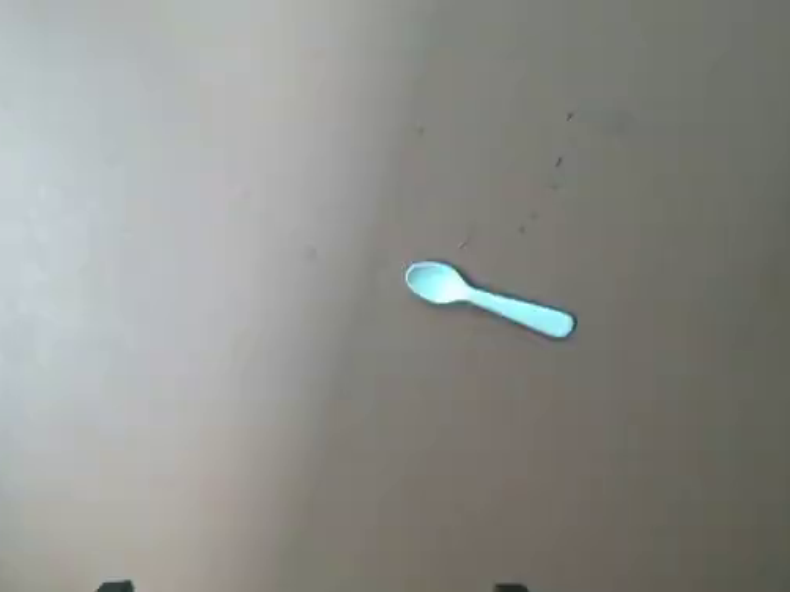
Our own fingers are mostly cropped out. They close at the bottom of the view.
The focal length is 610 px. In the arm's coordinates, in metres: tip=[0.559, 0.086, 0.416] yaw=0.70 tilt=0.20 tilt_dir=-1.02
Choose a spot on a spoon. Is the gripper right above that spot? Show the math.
Spoon: pixel (490, 301)
Going straight down, the gripper lands at: (358, 298)
Error right in the image ≈ 0.117 m
Error up in the image ≈ -0.003 m
Image right, in the arm's axes = (cos(yaw), sin(yaw)) = (cos(0.70), sin(0.70)) = (0.765, 0.644)
Image up, in the arm's axes = (-sin(yaw), cos(yaw)) = (-0.644, 0.765)
Move = error right × image right + error up × image up = 0.117 × (0.765, 0.644) + (-0.003) × (-0.644, 0.765) = (0.091, 0.073) m
Goal = tip + move = (0.559, 0.086) + (0.091, 0.073) = (0.650, 0.159) m
Length of the move = √(0.091² + 0.073²) = 0.117 m
Lined up (within 0.02 m)? 0.117 ≥ 0.02, so no
